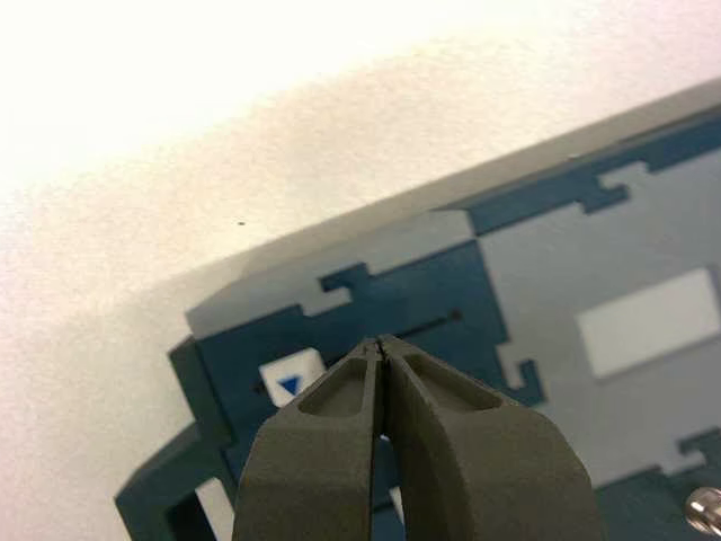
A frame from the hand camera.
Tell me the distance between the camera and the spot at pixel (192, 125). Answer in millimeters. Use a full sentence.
From the lens, the spot at pixel (192, 125) is about 238 mm away.
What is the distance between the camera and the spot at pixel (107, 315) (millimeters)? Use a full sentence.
Looking through the camera, the spot at pixel (107, 315) is about 244 mm away.
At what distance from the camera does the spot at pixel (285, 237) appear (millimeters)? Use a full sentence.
The camera sees the spot at pixel (285, 237) at a depth of 246 mm.
